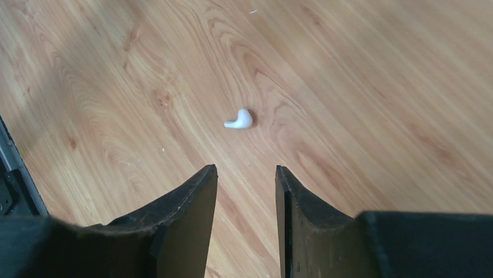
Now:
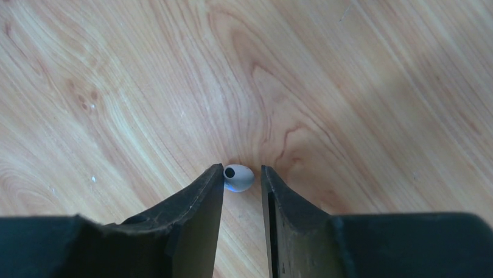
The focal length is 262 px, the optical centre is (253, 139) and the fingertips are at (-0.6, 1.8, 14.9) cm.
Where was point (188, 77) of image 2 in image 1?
[220, 82]
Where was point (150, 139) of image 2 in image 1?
[198, 120]
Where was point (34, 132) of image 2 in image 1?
[131, 123]
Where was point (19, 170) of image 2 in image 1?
[120, 148]
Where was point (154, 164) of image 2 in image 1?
[200, 136]
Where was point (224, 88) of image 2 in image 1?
[240, 86]
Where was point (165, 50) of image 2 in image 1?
[208, 68]
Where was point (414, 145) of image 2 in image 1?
[349, 108]
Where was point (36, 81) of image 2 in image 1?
[136, 93]
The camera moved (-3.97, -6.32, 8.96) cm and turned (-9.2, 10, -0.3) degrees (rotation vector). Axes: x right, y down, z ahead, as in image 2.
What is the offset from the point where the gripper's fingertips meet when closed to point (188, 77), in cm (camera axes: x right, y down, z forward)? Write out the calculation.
Same point in image 1: (220, 82)
Lens distortion: small
With the camera's turn undone = (220, 82) rotated by (9.2, -10, 0.3) degrees = (169, 32)
Disparity in y = 32 - 77 = -45 px
Pixels from centre = 32 - 139 = -107 px
Depth = (focal length * move down - pixels from centre * move ahead) / disparity = (262 * (-6.32) - (-107) * 8.96) / (-45) = (-1655.84 - (-958.72)) / (-45) = -697.12 / (-45) = 15.5 cm
Right of the camera = (x - centre x) * depth / focal length = (188 - 253) * 15.5 / 262 = -3.8 cm
Down from the camera = (y - centre y) * depth / focal length = (77 - 139) * 15.5 / 262 = -3.7 cm
From the fingertips = (right, down, depth) - fingertips = (-3.8, -3.7, 15.5) - (-0.6, 1.8, 14.9) = (-3.2, -5.5, 0.6) cm
Between the fingers? no
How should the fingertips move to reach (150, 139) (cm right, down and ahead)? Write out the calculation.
Same point in image 1: (198, 120)
Lens distortion: small
With the camera's turn undone = (198, 120) rotated by (9.2, -10, 0.3) degrees = (146, 74)
Disparity in y = 74 - 139 = -65 px
Pixels from centre = 74 - 139 = -65 px
Depth = (focal length * move down - pixels from centre * move ahead) / disparity = (262 * (-6.32) - (-65) * 8.96) / (-65) = (-1655.84 - (-582.4)) / (-65) = -1073.44 / (-65) = 16.5 cm
Right of the camera = (x - centre x) * depth / focal length = (150 - 253) * 16.5 / 262 = -6.5 cm
Down from the camera = (y - centre y) * depth / focal length = (139 - 139) * 16.5 / 262 = 0.0 cm
From the fingertips = (right, down, depth) - fingertips = (-6.5, 0.0, 16.5) - (-0.6, 1.8, 14.9) = (-5.9, -1.8, 1.6) cm
Between the fingers? no
